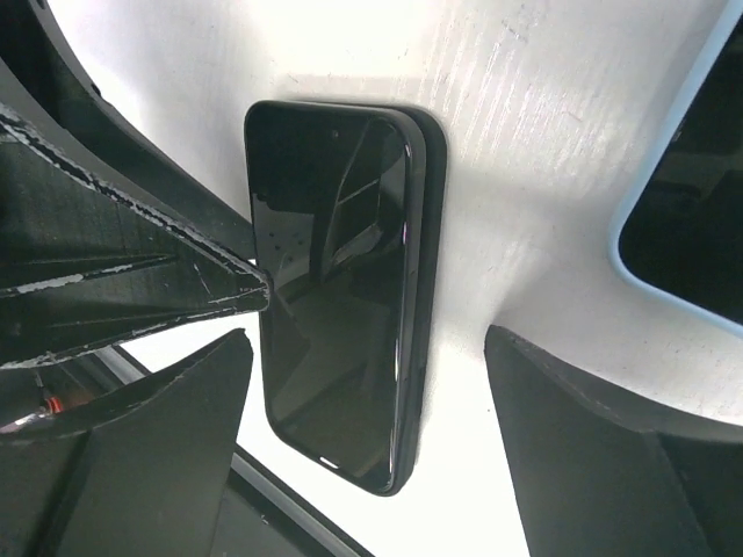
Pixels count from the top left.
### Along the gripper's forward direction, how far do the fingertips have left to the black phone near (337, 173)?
1.5 in

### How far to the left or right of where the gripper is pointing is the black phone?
0.4 in to the left

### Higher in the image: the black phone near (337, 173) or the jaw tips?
the black phone near (337, 173)

